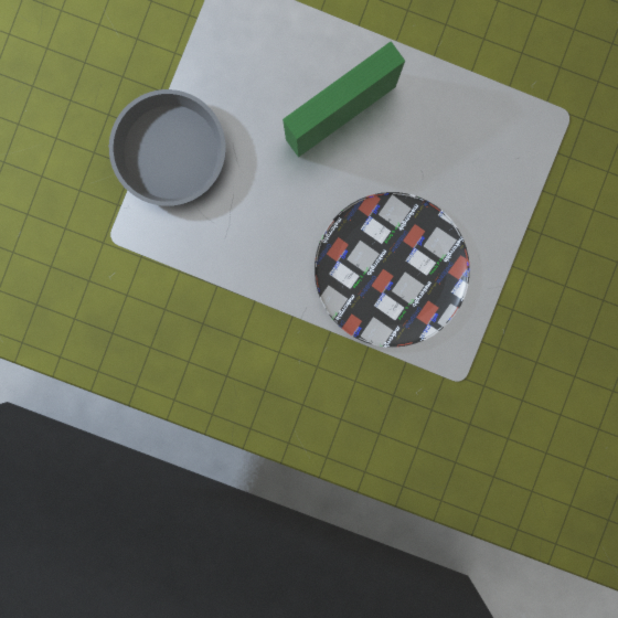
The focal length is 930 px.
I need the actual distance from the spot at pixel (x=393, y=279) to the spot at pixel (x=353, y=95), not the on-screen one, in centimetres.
17.8

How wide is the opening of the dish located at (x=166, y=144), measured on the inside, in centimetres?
9.8

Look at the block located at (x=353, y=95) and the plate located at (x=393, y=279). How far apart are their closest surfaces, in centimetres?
6.4

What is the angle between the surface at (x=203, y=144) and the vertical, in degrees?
90

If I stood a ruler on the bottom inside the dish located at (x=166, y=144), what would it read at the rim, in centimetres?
2.2

